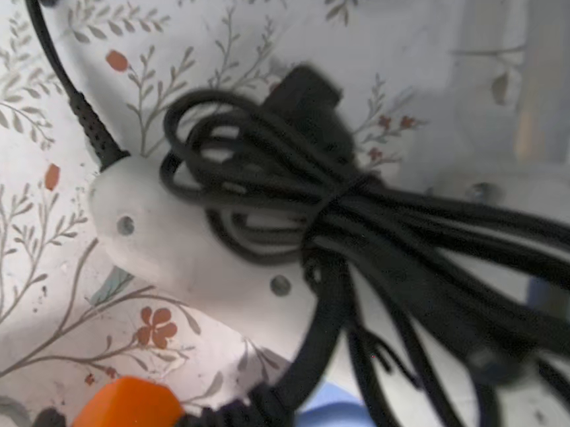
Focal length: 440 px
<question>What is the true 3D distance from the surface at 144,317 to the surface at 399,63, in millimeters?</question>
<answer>123 millimeters</answer>
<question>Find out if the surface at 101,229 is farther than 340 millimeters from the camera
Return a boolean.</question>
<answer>False</answer>
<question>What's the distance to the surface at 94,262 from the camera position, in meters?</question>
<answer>0.164 meters</answer>
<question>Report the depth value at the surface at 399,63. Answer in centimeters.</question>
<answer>16.4 centimeters</answer>
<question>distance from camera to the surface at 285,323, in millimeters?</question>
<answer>137 millimeters</answer>
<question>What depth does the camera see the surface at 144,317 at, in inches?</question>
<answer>6.5 inches</answer>
